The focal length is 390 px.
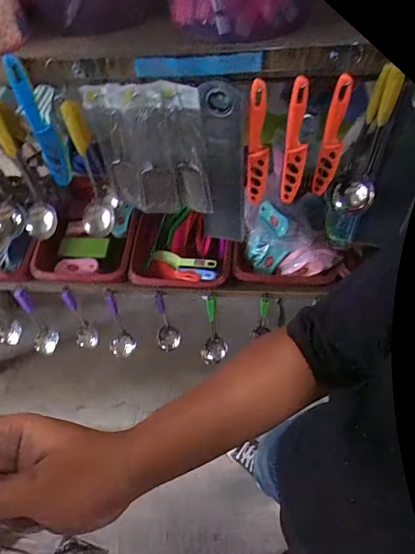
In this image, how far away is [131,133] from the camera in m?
0.61

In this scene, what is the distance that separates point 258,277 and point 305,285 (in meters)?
0.12

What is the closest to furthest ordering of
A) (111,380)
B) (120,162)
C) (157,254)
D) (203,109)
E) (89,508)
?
(89,508)
(203,109)
(120,162)
(157,254)
(111,380)

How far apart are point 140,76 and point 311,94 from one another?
236mm

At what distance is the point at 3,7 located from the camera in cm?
51.8

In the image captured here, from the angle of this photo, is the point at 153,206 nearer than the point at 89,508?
No

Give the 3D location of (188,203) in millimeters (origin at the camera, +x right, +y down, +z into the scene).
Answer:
(-35, -135, 713)

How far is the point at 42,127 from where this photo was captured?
61.0 centimetres

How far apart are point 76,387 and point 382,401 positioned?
1204 millimetres

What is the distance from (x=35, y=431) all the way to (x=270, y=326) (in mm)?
1426

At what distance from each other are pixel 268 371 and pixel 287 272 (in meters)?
0.55

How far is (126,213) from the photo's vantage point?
3.371 feet

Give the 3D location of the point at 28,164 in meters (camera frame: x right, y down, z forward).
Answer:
(-0.319, -0.200, 0.689)

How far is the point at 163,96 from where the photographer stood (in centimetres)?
54.3

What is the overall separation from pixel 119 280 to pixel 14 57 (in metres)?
0.53

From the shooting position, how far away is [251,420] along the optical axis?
361 mm

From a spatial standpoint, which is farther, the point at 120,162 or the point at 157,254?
the point at 157,254

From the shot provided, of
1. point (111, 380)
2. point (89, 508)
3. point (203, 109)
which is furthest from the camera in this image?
point (111, 380)

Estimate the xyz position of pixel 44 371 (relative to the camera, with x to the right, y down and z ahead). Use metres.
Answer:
(-0.639, 0.370, 1.513)

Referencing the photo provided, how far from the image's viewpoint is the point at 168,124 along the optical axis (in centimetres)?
58.6

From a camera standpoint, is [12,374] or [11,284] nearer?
[11,284]

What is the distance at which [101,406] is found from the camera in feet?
4.79

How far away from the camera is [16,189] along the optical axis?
28.67 inches
